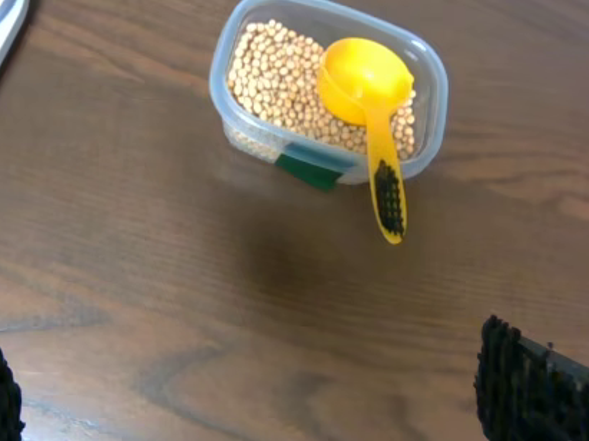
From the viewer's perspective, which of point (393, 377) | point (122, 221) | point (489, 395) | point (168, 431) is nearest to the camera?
point (489, 395)

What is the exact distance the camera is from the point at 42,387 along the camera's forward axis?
0.888 ft

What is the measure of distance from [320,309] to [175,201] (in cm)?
13.1

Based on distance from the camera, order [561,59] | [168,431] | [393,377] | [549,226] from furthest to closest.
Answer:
1. [561,59]
2. [549,226]
3. [393,377]
4. [168,431]

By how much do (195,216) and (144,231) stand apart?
0.038m

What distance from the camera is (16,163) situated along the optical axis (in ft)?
0.994

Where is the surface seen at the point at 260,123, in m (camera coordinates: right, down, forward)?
(-0.022, -0.059, 0.285)

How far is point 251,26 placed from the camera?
0.323 metres

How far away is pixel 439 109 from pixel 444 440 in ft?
0.753

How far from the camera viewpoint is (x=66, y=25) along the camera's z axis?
0.344 metres

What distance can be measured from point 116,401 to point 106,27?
282 millimetres

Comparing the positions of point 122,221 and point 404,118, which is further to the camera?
point 404,118

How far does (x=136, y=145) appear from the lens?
33.4cm

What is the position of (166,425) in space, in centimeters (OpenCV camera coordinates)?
(-8.1, 13.0, 28.7)

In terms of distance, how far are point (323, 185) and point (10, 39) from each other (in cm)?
25.6

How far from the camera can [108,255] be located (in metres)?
0.305

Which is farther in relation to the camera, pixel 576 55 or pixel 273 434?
pixel 576 55

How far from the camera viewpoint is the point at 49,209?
0.990 ft

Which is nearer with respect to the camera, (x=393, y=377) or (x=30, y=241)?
(x=30, y=241)

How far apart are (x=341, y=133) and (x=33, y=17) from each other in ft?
0.838

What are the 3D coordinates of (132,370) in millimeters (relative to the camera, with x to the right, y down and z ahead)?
(-105, 97, 290)

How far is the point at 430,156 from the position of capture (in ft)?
1.039

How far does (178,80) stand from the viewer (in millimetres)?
359
